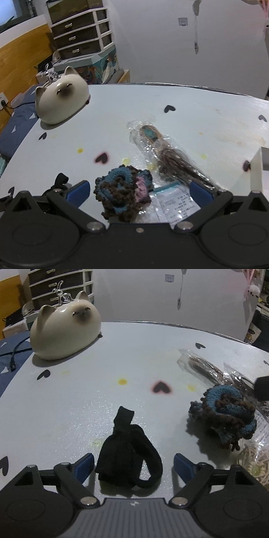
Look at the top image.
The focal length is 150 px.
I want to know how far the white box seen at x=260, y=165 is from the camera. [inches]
7.1 inches.
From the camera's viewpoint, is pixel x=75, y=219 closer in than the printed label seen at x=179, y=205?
Yes.
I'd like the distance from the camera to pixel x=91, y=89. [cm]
50.8 centimetres.
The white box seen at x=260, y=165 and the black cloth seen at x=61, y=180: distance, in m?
0.335 metres.
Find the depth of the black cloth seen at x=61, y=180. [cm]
23.9 centimetres.
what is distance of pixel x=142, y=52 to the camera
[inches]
38.0 inches.
